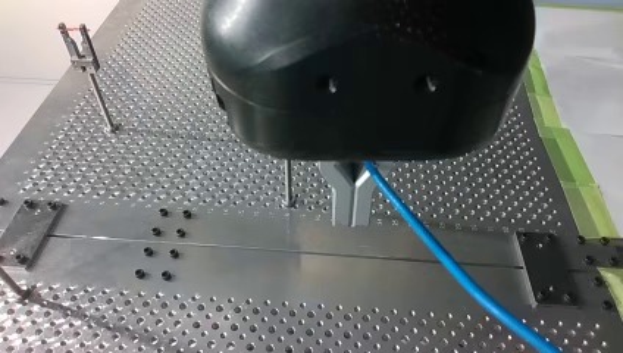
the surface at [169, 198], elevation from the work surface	0.0 cm.
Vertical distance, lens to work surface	45.4 cm.
